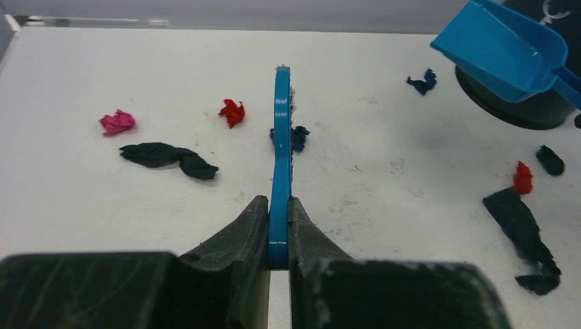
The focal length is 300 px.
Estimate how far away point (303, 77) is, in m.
0.543
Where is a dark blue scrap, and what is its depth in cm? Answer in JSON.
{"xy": [299, 131], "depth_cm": 43.8}
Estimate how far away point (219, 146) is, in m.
0.434
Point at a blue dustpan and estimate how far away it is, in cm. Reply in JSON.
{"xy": [509, 51], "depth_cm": 30.9}
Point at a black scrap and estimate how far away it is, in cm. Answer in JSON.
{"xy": [509, 210], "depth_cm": 42.1}
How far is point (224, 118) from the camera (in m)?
0.464
